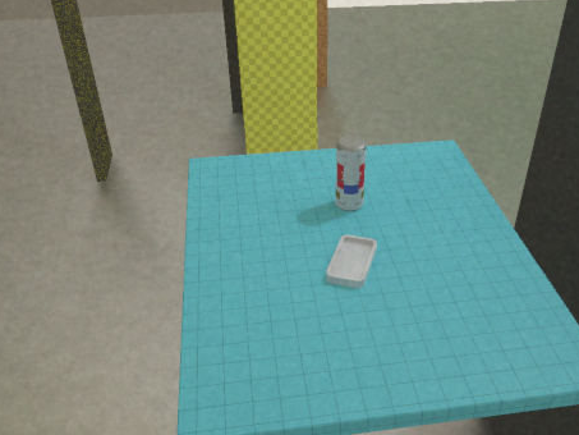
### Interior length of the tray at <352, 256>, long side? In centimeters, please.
10

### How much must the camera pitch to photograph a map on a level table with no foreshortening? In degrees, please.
55

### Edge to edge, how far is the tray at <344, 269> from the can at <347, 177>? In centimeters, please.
9

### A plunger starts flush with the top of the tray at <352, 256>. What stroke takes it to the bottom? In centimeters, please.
1

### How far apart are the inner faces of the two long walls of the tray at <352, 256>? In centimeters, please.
5

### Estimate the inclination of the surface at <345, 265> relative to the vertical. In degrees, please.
90

